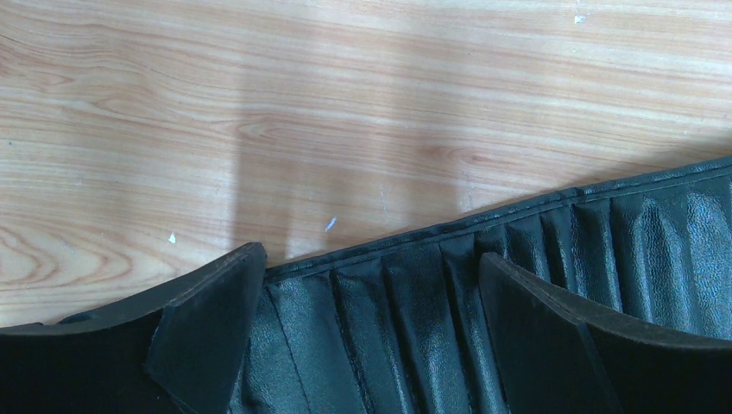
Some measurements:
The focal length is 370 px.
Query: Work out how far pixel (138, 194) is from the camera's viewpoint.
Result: About 15 cm.
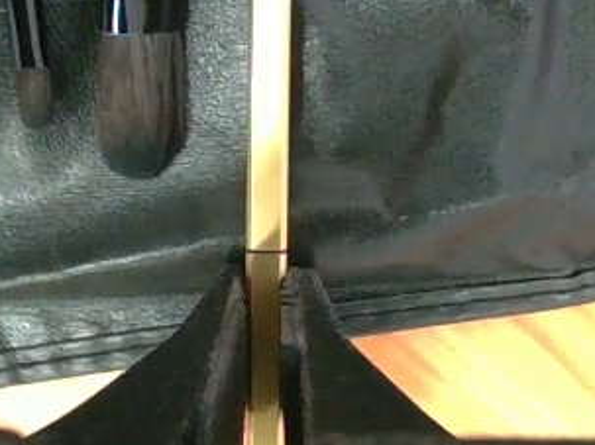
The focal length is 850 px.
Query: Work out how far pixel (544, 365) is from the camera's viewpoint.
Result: About 17 cm.
